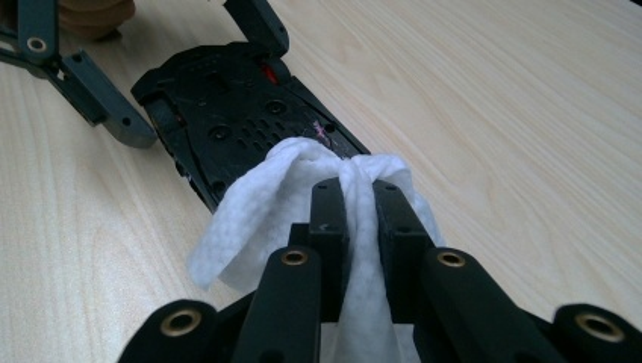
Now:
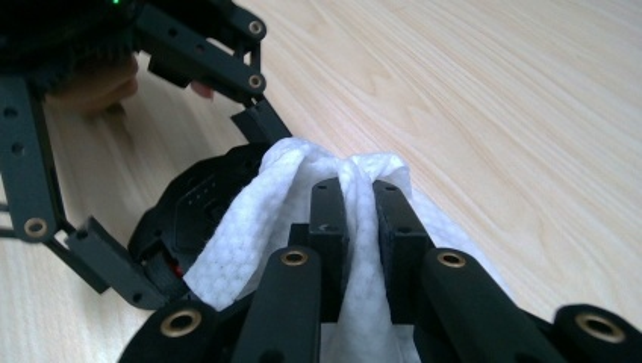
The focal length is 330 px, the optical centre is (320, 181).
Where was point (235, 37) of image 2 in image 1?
moved
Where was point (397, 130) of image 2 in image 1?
[362, 94]
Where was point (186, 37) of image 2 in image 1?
moved
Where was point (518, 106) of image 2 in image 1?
[481, 80]
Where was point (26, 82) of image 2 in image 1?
moved
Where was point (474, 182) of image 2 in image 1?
[431, 142]
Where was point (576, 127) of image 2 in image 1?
[534, 101]
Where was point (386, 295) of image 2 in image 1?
moved
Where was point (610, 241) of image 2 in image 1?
[553, 199]
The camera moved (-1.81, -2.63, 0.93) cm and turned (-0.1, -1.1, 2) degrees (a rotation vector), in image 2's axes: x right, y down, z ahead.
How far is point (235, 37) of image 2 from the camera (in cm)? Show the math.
Match in image 1: it moved, so can't triangulate
Estimated depth: about 13.6 cm
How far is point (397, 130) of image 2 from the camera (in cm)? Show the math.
Match in image 1: (362, 94)
Lens distortion: small
Corrected for the turn = (362, 94) rotated by (0.1, 1.1, -2) degrees = (365, 92)
Disparity in y = 92 - 130 = -38 px
Pixels from centre = 92 - 181 = -89 px
Depth = (focal length * move down - pixels from centre * move ahead) / disparity = (330 * (-2.63) - (-89) * 0.93) / (-38) = (-867.9 - (-82.77)) / (-38) = -785.13 / (-38) = 20.7 cm
